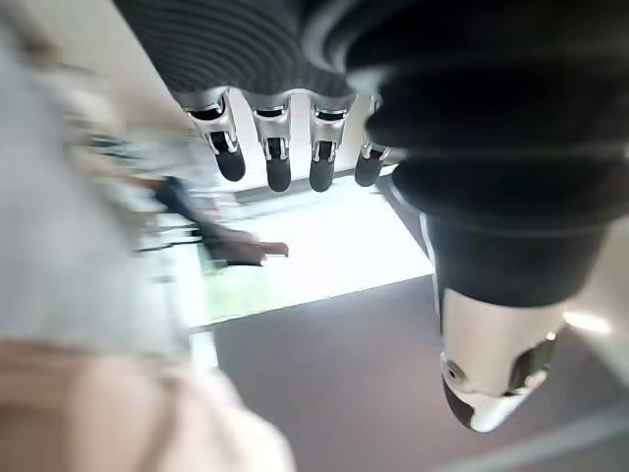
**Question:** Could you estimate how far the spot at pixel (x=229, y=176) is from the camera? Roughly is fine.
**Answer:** ~7 inches

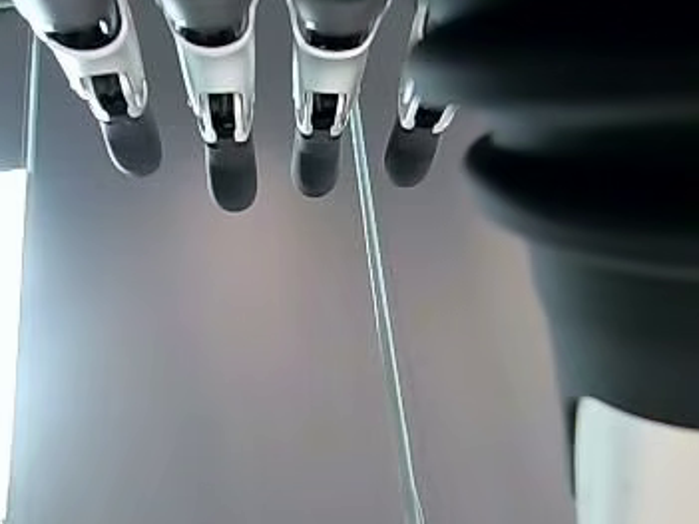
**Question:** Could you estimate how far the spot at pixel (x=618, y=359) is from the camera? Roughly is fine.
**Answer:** ~3 inches

